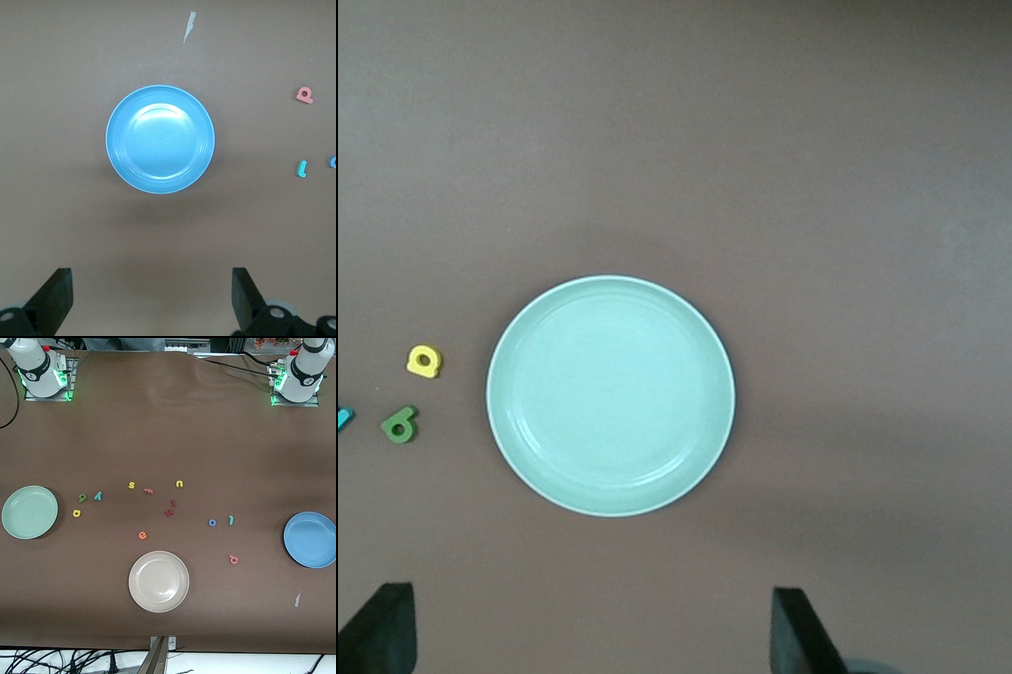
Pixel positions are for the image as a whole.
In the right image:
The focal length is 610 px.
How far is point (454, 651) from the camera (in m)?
0.56
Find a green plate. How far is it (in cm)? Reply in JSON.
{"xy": [612, 395], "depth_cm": 50.6}
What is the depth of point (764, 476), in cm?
52.0
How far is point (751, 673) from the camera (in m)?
0.56
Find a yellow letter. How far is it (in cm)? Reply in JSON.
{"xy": [423, 360], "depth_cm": 51.0}
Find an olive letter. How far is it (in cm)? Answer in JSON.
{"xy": [400, 425], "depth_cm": 51.5}
